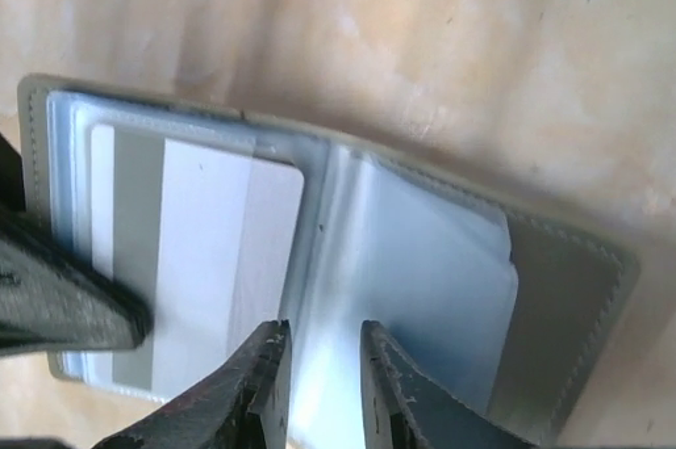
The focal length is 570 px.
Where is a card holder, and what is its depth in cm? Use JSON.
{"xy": [257, 218], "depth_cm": 14.9}
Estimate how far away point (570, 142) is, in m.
0.128
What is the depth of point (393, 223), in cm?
14.5
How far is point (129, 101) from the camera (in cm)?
14.2
